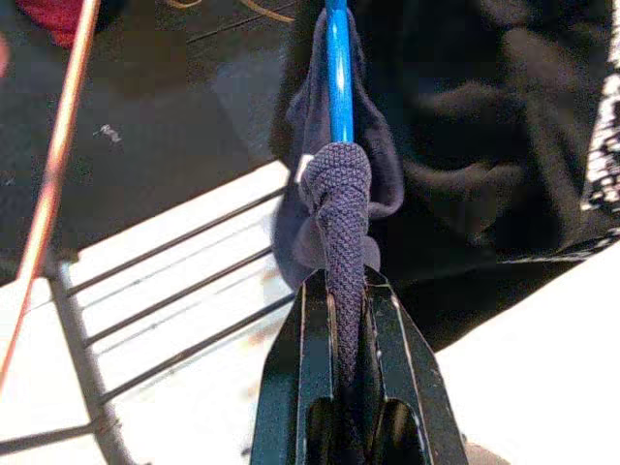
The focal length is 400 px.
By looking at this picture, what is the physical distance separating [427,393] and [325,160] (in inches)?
2.24

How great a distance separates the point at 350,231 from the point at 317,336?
0.03 m

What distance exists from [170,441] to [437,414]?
31.77 inches

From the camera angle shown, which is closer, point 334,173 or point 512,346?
point 334,173

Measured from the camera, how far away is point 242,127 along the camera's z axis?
1047 mm

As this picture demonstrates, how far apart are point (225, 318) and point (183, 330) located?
0.09 meters

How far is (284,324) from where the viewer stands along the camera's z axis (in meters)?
0.08

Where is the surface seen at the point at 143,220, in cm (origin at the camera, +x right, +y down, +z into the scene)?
(-38.3, -2.5, 88.9)

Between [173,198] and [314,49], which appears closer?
[314,49]

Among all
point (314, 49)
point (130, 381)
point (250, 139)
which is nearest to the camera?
point (314, 49)

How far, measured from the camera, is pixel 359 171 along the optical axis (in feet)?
0.31

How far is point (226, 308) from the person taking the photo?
0.82 metres

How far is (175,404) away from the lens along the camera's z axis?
75.0 cm

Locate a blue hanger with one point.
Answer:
(338, 77)

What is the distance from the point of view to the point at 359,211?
0.296 ft

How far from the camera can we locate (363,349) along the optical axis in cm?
7.9

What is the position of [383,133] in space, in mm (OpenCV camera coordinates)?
(27, -38, 153)

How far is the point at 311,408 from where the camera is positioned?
0.06 metres
